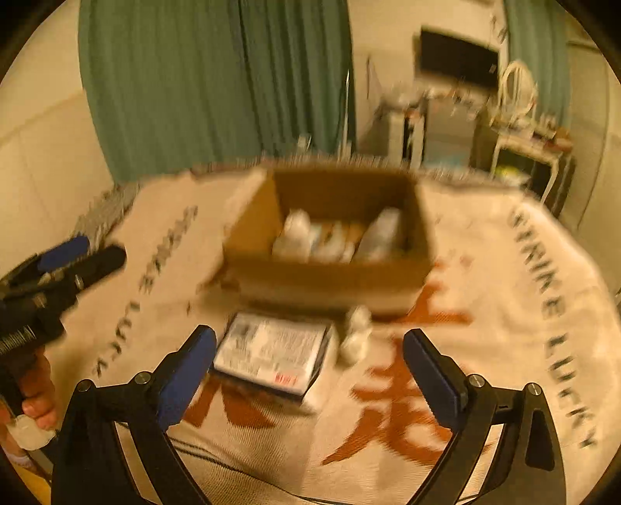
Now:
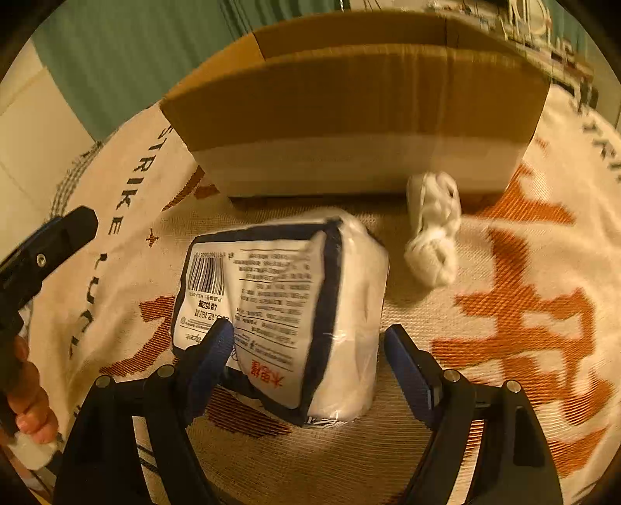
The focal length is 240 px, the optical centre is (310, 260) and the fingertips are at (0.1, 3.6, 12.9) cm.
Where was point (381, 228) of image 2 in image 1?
[337, 327]
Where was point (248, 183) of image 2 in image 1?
[265, 297]
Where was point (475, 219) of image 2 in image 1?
[386, 326]
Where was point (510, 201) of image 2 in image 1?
[418, 312]
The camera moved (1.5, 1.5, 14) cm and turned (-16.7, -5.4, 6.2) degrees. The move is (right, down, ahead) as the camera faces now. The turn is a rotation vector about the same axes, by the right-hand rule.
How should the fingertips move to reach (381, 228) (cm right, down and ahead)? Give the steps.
In image 1: (337, 327)
Lens distortion: too large to triangulate
Depth by eye ≈ 14.0 cm
Right of the camera ≈ 4.3 cm
Down from the camera ≈ -1.9 cm
From the fingertips = (right, down, depth) - fingertips = (4.3, -1.9, 14.0) - (0.1, 3.6, 12.9) = (4.2, -5.5, 1.1) cm
Is that point where the fingertips would close? no
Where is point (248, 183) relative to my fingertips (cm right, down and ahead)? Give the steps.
In image 1: (265, 297)
Lens distortion: too large to triangulate
Depth by eye ≈ 14.6 cm
Right of the camera ≈ -4.0 cm
Down from the camera ≈ -5.0 cm
From the fingertips = (right, down, depth) - fingertips = (-4.0, -5.0, 14.6) - (0.1, 3.6, 12.9) = (-4.1, -8.6, 1.7) cm
Is that point where the fingertips would close? no
